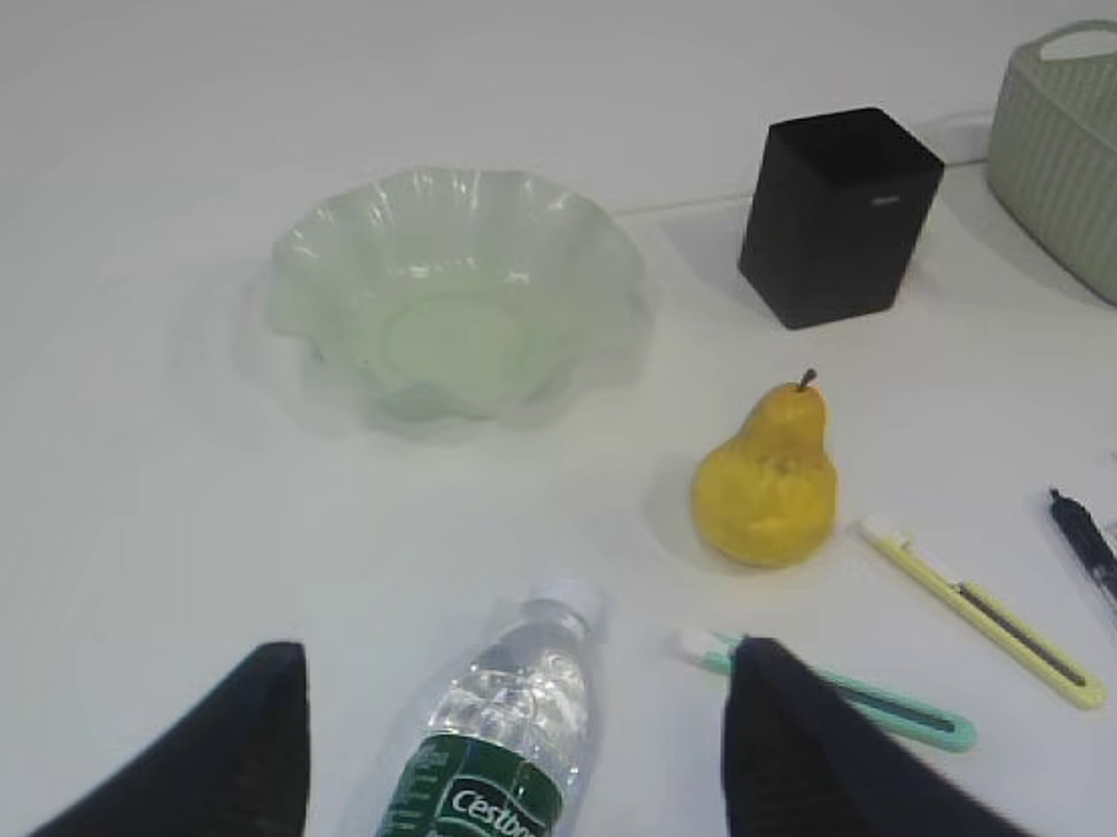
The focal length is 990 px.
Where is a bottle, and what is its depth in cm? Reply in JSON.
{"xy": [494, 773], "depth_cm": 36.0}
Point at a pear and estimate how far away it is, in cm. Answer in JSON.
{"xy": [763, 493], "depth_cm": 45.3}
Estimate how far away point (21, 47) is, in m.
0.876
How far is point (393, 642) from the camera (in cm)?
46.3
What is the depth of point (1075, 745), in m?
0.427
